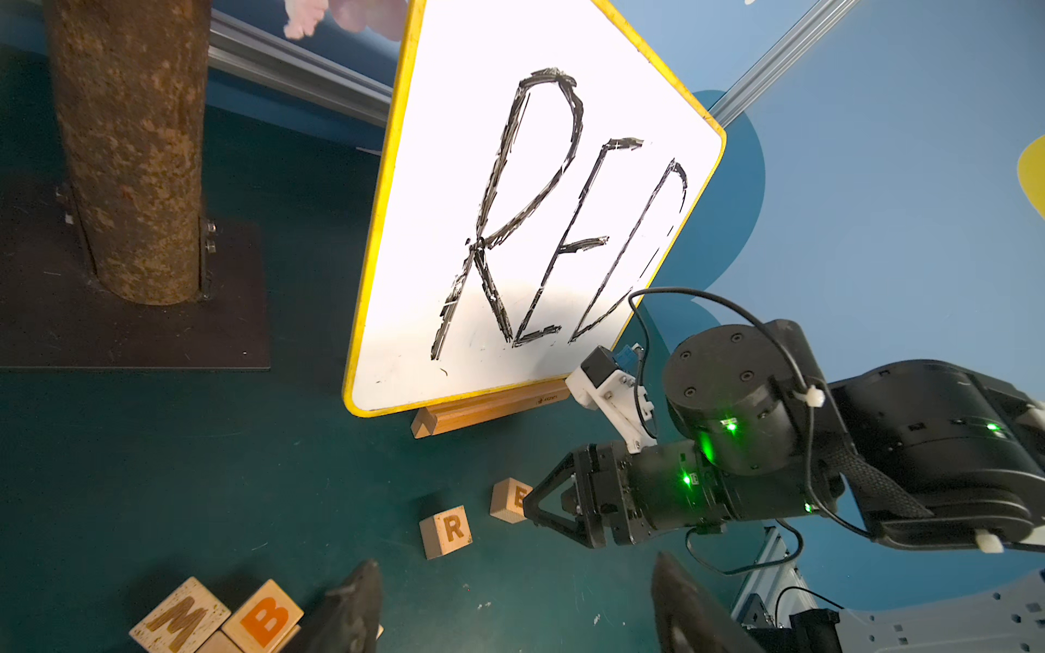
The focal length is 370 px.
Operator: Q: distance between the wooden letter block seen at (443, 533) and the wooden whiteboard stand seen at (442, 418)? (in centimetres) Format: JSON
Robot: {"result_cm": 8.5}
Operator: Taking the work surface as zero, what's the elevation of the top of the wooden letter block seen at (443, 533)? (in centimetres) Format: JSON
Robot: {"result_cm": 3.0}
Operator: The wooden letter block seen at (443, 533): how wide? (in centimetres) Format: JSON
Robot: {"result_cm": 3.8}
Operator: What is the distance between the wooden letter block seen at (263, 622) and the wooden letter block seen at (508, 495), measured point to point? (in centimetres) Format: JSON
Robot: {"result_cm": 19.9}
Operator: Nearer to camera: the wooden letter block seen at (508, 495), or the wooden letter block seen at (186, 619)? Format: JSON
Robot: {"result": "wooden letter block seen at (186, 619)"}
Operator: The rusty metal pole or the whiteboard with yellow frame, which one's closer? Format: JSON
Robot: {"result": "rusty metal pole"}
